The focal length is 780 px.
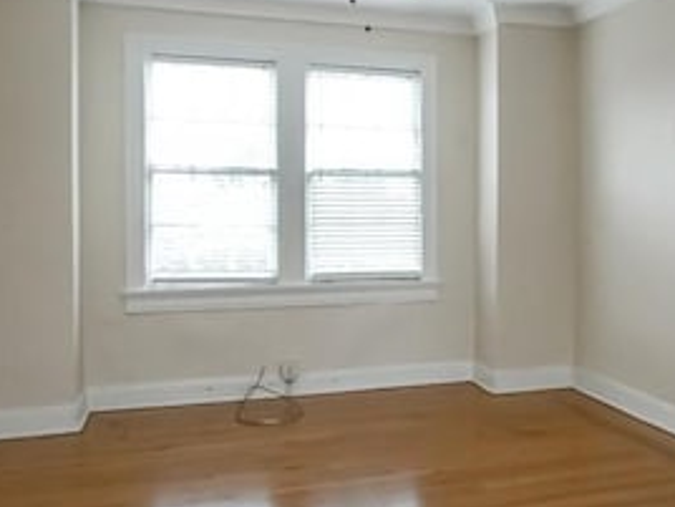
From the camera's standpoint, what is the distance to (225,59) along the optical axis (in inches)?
209

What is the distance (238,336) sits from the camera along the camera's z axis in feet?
17.8

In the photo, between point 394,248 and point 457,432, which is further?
point 394,248

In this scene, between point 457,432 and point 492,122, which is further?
point 492,122

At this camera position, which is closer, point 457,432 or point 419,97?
point 457,432

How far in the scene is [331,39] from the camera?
540cm

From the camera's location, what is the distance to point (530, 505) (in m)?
3.32

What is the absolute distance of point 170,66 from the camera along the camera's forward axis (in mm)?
5262

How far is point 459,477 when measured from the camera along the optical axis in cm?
371

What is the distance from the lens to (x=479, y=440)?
4290 mm

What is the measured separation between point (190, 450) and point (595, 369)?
261 centimetres

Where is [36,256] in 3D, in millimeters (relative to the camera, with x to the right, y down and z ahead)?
(-1635, 3, 4696)

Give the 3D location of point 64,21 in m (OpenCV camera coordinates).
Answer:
(-1.50, -1.32, 4.66)

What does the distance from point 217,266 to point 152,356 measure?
2.31 ft

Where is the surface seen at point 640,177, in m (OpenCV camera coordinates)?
(1.84, -0.46, 4.48)

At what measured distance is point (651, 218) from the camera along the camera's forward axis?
14.4ft

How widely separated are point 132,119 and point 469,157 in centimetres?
229

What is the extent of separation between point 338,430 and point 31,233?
2.04m

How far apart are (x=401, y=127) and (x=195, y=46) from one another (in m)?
1.48

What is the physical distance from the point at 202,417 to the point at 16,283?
1.31 meters

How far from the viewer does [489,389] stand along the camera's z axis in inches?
211
